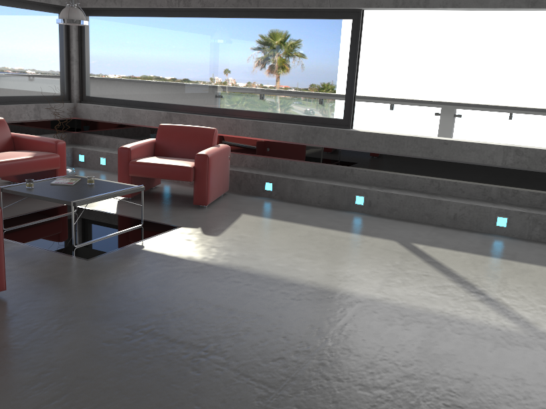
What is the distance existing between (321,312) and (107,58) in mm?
6796

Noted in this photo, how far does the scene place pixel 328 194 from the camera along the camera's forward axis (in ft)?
25.0

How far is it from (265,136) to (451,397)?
18.2 feet

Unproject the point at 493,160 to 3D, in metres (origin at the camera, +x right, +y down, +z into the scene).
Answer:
(2.57, -0.52, 7.06)

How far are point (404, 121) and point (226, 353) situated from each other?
7.16 m

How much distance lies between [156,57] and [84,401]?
7014 millimetres

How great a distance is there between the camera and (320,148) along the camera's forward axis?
797 centimetres

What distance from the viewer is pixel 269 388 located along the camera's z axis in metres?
3.16

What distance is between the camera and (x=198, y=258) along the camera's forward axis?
5.26 meters

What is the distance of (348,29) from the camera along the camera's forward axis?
25.4 feet

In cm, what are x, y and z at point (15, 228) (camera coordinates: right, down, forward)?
(-257, 24, 582)

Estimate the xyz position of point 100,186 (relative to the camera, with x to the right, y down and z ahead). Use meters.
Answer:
(-1.76, -0.19, 6.00)

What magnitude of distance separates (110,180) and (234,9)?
2.98 m

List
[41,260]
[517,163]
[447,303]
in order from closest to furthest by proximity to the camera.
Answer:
[447,303] → [41,260] → [517,163]

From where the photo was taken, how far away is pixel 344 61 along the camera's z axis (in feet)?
25.7

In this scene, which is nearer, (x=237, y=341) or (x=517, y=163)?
(x=237, y=341)

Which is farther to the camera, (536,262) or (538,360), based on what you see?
(536,262)

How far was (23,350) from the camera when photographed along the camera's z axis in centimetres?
338

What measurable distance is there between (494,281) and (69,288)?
3.53 m

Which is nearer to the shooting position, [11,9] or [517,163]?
[517,163]

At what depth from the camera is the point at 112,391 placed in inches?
119

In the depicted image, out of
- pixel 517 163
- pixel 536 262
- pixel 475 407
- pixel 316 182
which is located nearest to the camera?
pixel 475 407

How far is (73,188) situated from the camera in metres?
5.80
